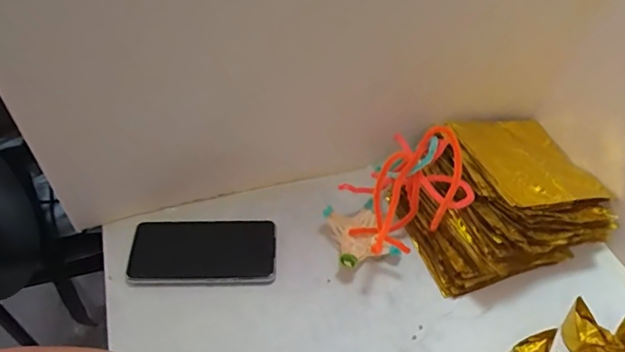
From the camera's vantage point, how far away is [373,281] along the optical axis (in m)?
0.545

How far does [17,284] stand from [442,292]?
2.491 ft

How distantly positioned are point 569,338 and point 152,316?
1.402 feet

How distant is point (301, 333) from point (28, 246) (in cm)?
61.1

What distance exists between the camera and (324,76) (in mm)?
441

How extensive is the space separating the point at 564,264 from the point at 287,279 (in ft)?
1.011

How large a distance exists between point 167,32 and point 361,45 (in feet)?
0.624

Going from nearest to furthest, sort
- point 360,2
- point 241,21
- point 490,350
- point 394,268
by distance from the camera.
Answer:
point 241,21
point 360,2
point 490,350
point 394,268

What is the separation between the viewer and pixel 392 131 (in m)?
0.579

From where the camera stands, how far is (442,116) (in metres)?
0.587

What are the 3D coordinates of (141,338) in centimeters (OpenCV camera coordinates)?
(-17.5, 16.7, 50.1)

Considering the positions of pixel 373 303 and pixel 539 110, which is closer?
pixel 373 303

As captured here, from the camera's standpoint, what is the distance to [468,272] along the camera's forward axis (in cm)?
51.5

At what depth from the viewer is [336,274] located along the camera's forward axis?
54.7 centimetres

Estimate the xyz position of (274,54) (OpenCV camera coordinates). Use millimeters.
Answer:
(-29, -93, 381)

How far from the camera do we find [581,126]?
610 mm

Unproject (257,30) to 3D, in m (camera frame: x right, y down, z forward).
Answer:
(-0.038, -0.100, 0.341)

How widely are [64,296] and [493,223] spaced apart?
792 mm

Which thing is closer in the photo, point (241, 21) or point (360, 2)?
point (241, 21)

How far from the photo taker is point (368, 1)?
1.274 ft

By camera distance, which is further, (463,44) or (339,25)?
(463,44)

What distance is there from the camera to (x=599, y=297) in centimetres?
53.0

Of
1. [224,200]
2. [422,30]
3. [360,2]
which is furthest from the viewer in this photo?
[224,200]
